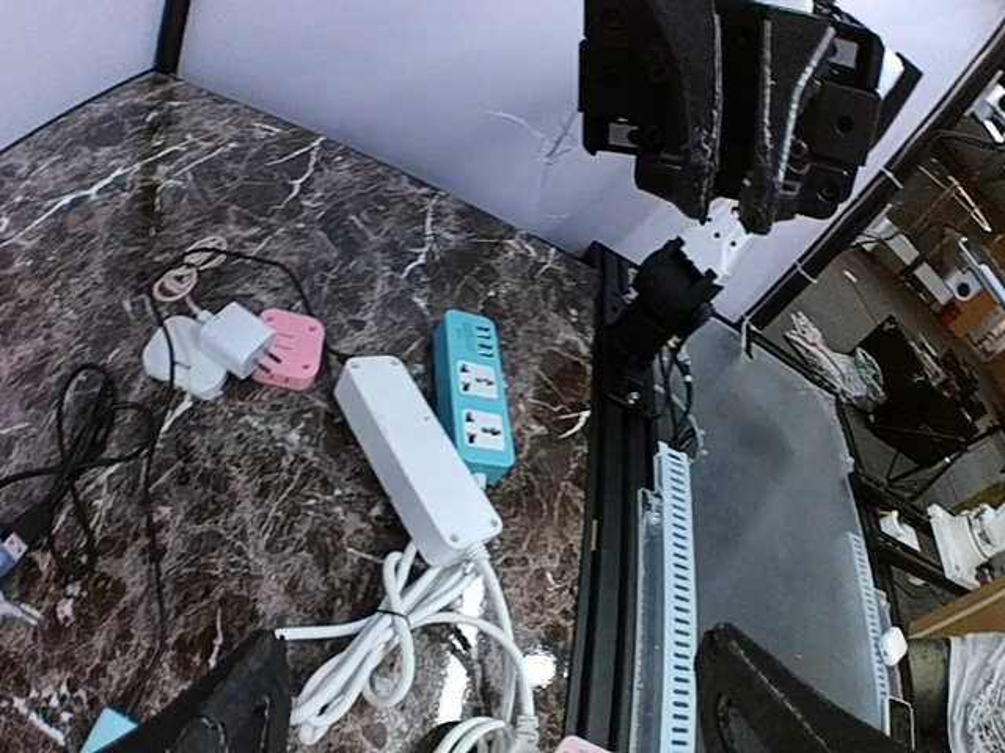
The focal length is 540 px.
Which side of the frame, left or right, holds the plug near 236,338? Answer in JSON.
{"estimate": "left"}

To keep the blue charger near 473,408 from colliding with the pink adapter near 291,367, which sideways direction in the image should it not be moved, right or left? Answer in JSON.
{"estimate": "left"}

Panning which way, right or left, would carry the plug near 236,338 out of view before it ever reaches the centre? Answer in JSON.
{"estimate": "right"}

